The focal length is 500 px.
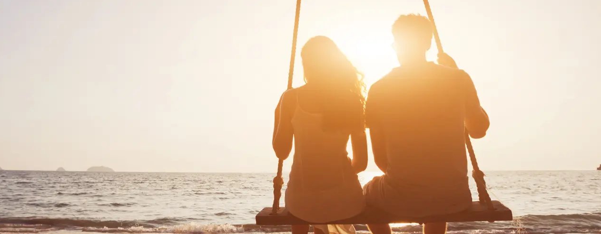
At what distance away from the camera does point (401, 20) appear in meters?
3.23

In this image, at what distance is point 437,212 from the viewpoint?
306 cm

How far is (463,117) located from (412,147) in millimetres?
387

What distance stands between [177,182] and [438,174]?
3506cm

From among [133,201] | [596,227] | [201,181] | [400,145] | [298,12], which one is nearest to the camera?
[400,145]

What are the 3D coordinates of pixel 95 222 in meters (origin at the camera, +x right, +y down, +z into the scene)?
(-4.24, 2.19, 9.82)

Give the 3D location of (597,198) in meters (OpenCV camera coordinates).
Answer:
(9.91, 2.78, 18.02)

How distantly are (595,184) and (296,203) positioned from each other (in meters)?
32.3

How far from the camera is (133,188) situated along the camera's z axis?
2510 centimetres

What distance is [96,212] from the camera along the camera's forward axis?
12.1 meters

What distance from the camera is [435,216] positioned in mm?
3058

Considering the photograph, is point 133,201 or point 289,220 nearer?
point 289,220

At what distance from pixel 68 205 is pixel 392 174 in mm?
13324

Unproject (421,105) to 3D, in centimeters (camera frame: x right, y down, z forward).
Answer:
(69, -6, 296)

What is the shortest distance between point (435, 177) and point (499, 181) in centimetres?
4194

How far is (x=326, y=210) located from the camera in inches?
121

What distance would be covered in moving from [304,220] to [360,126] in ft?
2.26

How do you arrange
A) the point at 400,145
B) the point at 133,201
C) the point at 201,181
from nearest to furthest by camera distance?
the point at 400,145 < the point at 133,201 < the point at 201,181

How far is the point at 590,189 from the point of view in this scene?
2438cm

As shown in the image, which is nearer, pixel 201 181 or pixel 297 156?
pixel 297 156

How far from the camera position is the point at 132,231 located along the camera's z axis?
8921 mm

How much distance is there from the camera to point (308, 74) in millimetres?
3183

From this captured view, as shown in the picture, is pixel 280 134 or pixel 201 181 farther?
pixel 201 181
